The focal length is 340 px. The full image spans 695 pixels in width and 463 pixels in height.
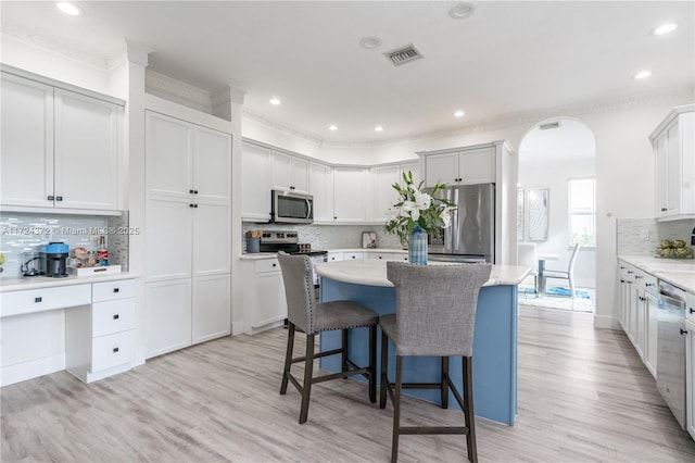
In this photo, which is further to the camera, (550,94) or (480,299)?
(550,94)

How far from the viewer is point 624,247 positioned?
3965mm

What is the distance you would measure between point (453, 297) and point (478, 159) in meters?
3.20

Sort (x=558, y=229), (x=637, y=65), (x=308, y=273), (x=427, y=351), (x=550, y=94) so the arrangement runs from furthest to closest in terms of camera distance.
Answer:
(x=558, y=229) → (x=550, y=94) → (x=637, y=65) → (x=308, y=273) → (x=427, y=351)

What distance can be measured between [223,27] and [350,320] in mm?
2445

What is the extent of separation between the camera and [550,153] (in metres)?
6.81

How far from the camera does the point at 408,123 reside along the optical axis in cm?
496

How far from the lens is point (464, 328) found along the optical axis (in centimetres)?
172

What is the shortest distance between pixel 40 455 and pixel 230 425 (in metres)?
0.93

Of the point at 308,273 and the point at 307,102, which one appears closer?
the point at 308,273

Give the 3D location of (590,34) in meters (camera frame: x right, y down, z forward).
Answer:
(1.93, -1.57, 2.68)

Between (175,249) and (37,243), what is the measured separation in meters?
1.00

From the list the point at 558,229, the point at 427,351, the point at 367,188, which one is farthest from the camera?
the point at 558,229

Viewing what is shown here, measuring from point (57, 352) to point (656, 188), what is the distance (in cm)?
613

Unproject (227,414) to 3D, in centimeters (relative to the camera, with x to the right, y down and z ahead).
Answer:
(-76, 116, 214)

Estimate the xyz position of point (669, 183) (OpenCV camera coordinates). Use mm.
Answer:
(3163, -475, 3316)

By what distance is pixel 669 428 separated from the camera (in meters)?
1.99

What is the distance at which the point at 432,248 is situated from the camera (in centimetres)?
456

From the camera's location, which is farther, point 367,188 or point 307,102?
point 367,188

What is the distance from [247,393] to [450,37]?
316 centimetres

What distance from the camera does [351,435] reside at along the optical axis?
193 cm

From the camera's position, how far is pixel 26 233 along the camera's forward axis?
106 inches

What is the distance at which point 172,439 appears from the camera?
1890 mm
